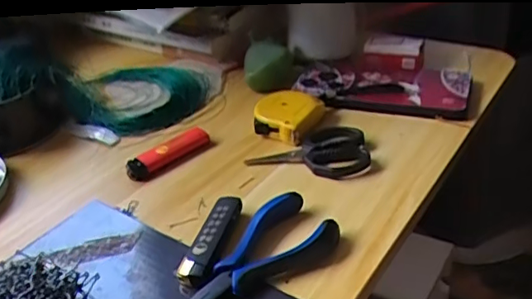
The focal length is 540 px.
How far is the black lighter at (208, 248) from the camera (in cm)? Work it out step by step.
Opposite edges: (234, 196), (186, 286)
Real size ≈ 6.8 cm
Size in pixels = √((234 - 186)² + (286 - 196)²) = 102 px
Depth = focal length · real size / size in pixels = 540 · 6.8 / 102 = 36.0 cm
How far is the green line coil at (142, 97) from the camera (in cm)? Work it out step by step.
Opposite edges: (69, 111), (207, 89)
Real size ≈ 14.2 cm
Size in pixels = √((207 - 69)² + (111 - 89)²) = 140 px
Depth = focal length · real size / size in pixels = 540 · 14.2 / 140 = 54.8 cm
